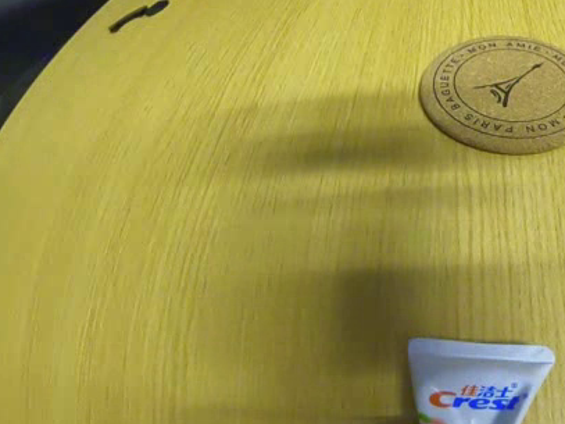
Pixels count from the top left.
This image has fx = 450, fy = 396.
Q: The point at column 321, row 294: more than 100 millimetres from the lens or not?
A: yes
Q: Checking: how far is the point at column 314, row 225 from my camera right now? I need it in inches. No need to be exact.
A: It's about 7 inches away.
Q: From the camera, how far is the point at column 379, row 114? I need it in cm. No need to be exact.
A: Depth: 21 centimetres.
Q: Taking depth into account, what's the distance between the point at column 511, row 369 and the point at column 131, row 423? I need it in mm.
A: About 155 millimetres.
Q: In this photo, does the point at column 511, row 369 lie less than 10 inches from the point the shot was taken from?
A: yes
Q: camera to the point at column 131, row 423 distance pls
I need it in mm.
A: Its depth is about 165 millimetres.
